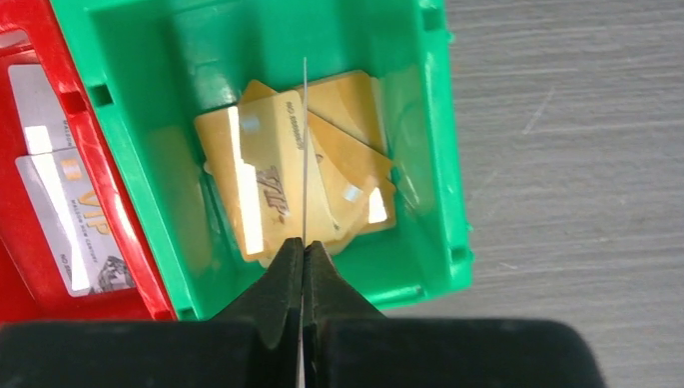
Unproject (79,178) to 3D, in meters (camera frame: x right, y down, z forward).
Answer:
(-0.137, -0.008, 0.215)

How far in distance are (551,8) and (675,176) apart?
0.13m

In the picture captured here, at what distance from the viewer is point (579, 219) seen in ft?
0.89

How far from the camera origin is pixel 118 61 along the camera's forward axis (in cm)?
14.1

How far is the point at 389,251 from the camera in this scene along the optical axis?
241 millimetres

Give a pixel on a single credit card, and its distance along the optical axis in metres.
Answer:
(280, 151), 0.217 metres

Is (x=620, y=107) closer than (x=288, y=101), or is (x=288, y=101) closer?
(x=288, y=101)

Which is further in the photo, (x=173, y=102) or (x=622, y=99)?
(x=622, y=99)

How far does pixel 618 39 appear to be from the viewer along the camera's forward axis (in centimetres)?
23.3

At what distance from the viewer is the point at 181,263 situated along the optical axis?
0.525ft

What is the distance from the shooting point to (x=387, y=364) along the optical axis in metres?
0.03

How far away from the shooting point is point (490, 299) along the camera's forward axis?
0.28 meters

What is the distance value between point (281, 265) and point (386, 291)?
0.12m

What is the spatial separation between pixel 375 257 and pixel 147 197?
5.15 inches

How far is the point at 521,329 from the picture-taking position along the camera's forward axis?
1.37 inches

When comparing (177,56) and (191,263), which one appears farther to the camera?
(177,56)

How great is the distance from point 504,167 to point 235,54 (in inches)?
6.26

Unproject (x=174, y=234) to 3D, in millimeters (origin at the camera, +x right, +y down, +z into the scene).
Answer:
(-63, 15, 157)
